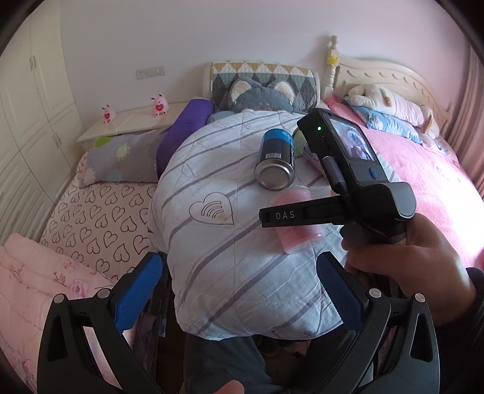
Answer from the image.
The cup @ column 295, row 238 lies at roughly 203 millimeters from the camera.
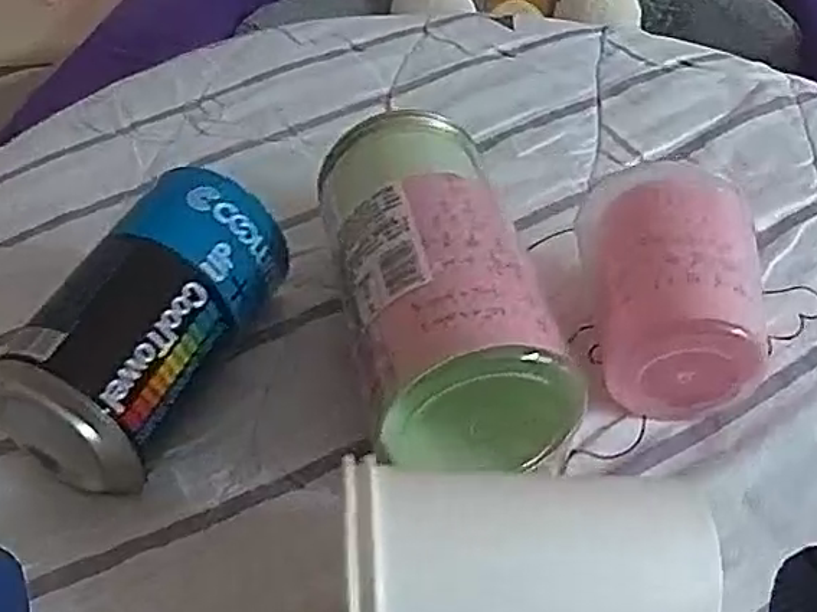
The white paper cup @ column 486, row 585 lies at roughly 196 millimeters from the camera.
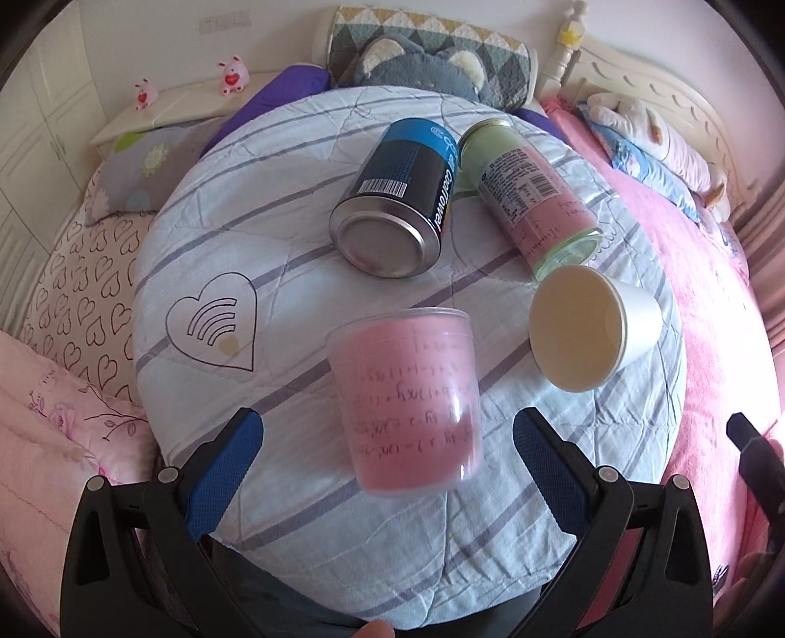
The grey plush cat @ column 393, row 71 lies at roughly 639 millimeters from the camera.
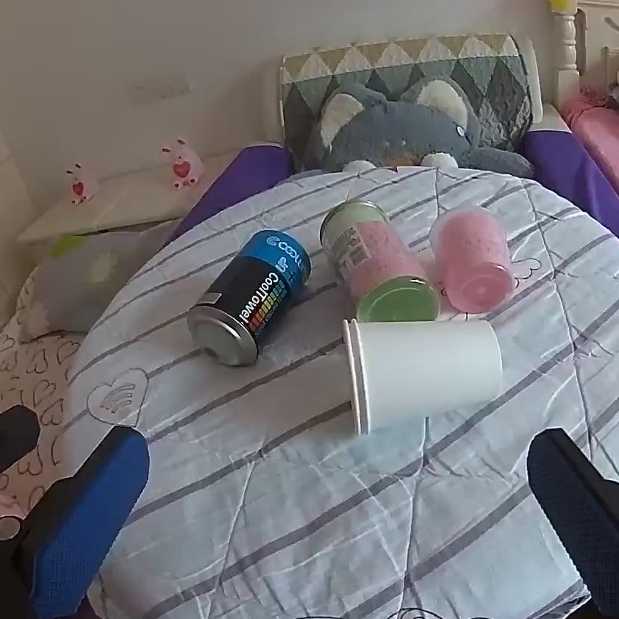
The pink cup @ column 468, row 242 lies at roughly 342 millimeters from the camera.
